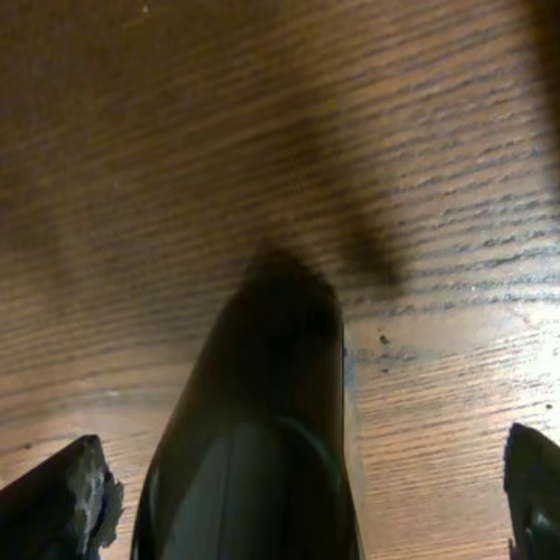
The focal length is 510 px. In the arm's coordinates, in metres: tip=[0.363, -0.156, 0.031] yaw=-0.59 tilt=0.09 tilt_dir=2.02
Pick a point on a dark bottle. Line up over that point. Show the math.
Dark bottle: at (246, 497)
Where the gripper would land: (296, 354)
Gap right in the image ≈ -0.003 m
Gap up in the image ≈ 0.016 m (measured parallel to the ground, though from here the point appears below the landing spot)
Image right, in the arm's axes = (cos(yaw), sin(yaw)) = (cos(-0.59), sin(-0.59)) = (0.831, -0.556)
Image up, in the arm's axes = (-sin(yaw), cos(yaw)) = (0.556, 0.831)
Move = gap right × image right + gap up × image up = -0.003 × (0.831, -0.556) + 0.016 × (0.556, 0.831) = (0.006, 0.015) m
Goal = tip + move = (0.363, -0.156) + (0.006, 0.015) = (0.369, -0.141) m
Distance to move = √(0.006² + 0.015²) = 0.016 m
Lined up before moving (within 0.02 m)? 0.016 < 0.02, so yes
